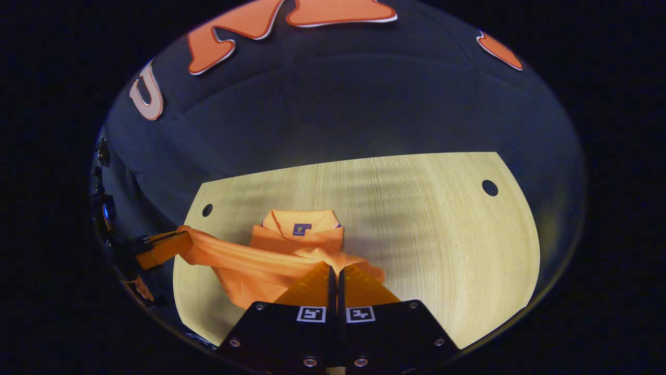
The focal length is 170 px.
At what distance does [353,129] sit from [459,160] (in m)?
0.31

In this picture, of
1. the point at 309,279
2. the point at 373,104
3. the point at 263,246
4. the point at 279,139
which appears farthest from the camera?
the point at 279,139

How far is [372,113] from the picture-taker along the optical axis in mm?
292

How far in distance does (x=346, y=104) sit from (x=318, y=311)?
1.089 ft

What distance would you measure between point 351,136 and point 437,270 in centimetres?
35.8

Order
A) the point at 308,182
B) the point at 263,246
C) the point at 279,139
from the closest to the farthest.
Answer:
1. the point at 263,246
2. the point at 279,139
3. the point at 308,182

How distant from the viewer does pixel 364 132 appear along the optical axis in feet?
1.14

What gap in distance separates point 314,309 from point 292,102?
33.5 cm

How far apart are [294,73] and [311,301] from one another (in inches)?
12.89

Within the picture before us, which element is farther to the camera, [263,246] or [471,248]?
[263,246]

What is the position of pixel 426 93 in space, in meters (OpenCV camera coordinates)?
(0.173, -0.208, 0.222)

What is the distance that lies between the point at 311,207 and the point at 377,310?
1.068 feet

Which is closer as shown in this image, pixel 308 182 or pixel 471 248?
pixel 471 248

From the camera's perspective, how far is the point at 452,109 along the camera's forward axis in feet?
0.79

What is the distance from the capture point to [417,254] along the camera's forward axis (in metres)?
0.25

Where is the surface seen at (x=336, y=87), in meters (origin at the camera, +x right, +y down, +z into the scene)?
(0.004, -0.206, 0.237)

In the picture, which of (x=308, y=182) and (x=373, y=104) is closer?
(x=373, y=104)

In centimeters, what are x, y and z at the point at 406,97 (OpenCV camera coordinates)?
(13.5, -19.9, 24.3)

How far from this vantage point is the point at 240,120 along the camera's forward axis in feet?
0.97

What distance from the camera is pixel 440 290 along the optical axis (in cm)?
19.6

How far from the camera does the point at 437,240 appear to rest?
0.26m

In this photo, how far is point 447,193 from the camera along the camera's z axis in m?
0.32

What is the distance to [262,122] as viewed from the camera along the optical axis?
0.31 metres
